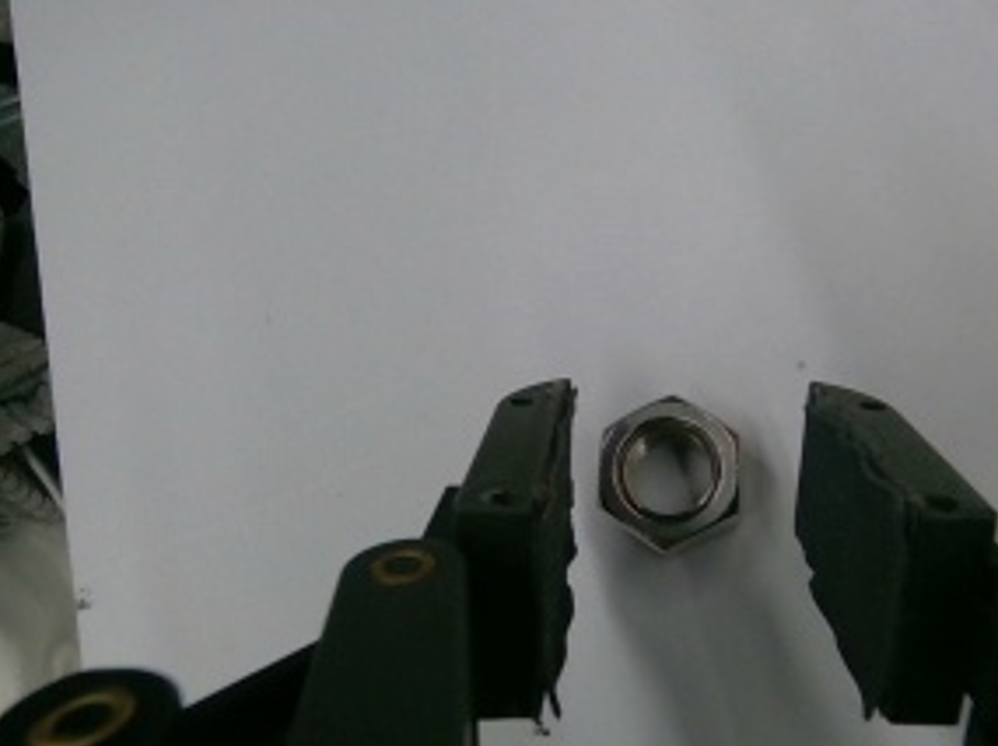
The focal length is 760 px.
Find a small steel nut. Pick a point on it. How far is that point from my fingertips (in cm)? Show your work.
Where the fingertips would meet: at (672, 429), depth: about 11.2 cm
Small steel nut: at (670, 425), depth: about 11.6 cm
Ahead = object depth - fingertip depth = 11.6 - 11.2 = 0.4 cm
Right of the fingertips: about 0.0 cm
Down from the fingertips: about 0.0 cm
Distance = sqrt(ahead^2 + right^2 + down^2) = sqrt(0.4^2 + 0.0^2 + 0.0^2) = 0.4 cm
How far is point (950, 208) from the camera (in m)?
0.128
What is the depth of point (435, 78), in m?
0.155
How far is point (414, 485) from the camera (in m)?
0.129
